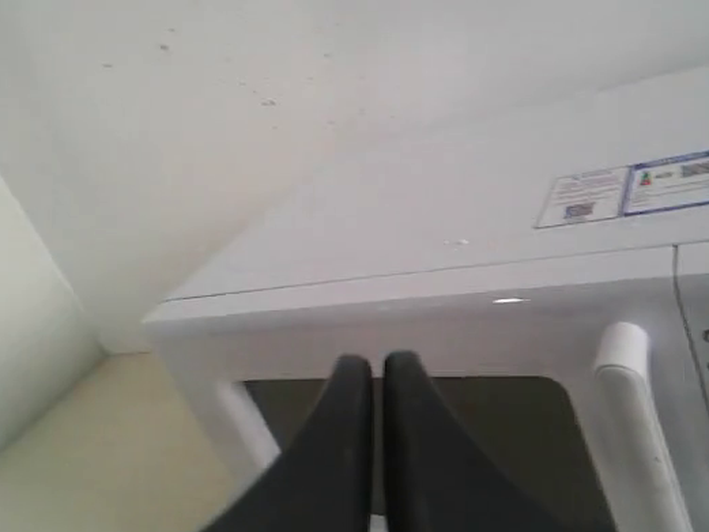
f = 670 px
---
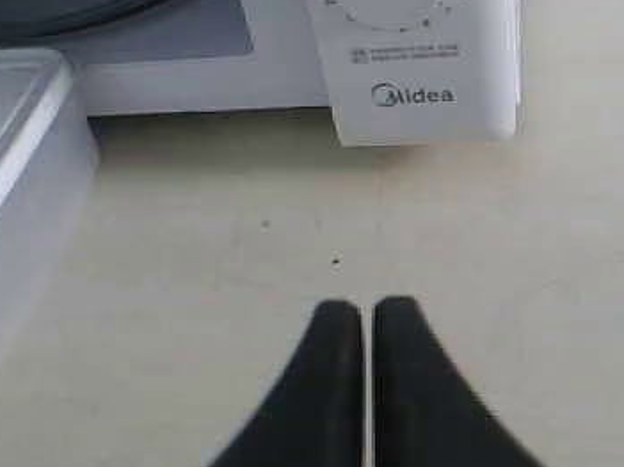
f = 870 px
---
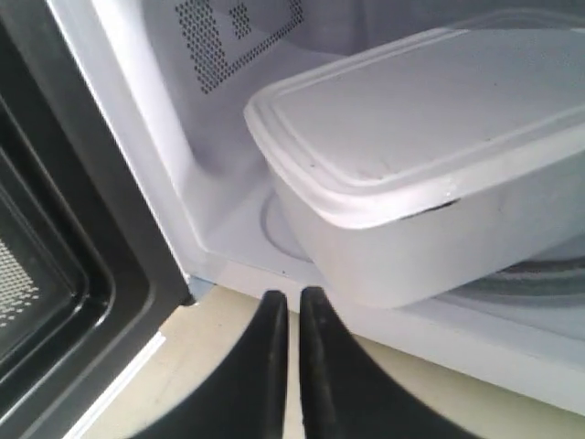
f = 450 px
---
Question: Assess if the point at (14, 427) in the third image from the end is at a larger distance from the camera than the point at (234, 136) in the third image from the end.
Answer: Yes

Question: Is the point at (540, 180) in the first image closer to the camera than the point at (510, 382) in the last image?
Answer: No

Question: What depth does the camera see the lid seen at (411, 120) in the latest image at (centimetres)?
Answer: 19.5 cm

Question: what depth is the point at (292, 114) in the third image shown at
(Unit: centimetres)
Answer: 22.2 cm

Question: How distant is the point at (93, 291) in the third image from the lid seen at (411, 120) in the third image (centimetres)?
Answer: 17.9 cm

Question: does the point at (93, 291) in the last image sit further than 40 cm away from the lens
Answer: No

